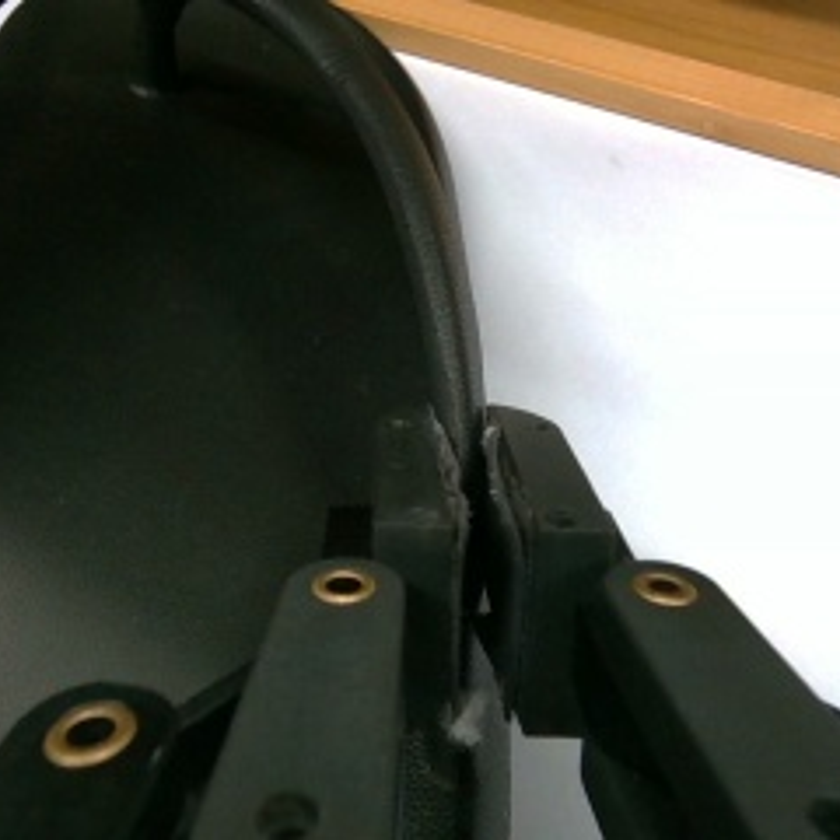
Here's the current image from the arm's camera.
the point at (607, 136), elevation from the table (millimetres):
0
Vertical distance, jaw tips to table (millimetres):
38
